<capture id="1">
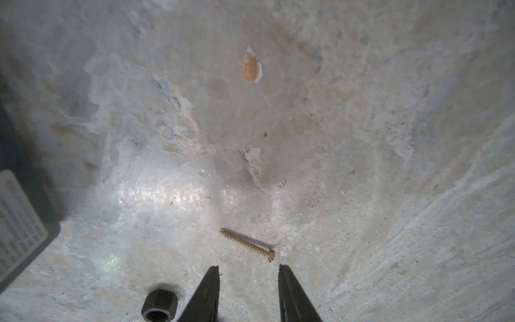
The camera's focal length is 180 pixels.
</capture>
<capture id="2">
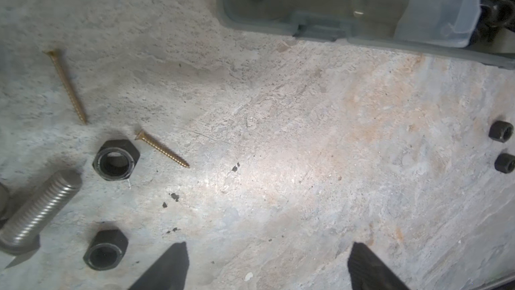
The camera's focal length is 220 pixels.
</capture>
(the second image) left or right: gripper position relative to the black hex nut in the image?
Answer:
right
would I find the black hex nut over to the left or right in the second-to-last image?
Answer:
left
